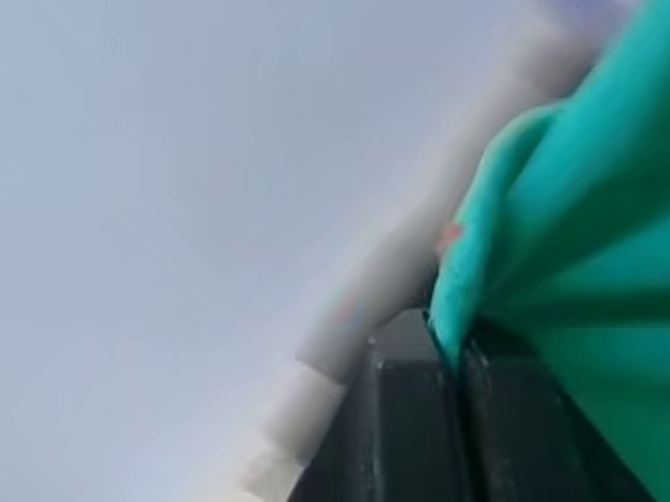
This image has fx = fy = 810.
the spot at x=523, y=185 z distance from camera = 8 centimetres
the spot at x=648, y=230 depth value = 9 centimetres
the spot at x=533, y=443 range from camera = 7 centimetres
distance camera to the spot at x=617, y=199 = 8 centimetres
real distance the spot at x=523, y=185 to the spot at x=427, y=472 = 3 centimetres
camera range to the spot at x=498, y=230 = 8 centimetres
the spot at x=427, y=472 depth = 7 centimetres
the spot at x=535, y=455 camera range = 7 centimetres
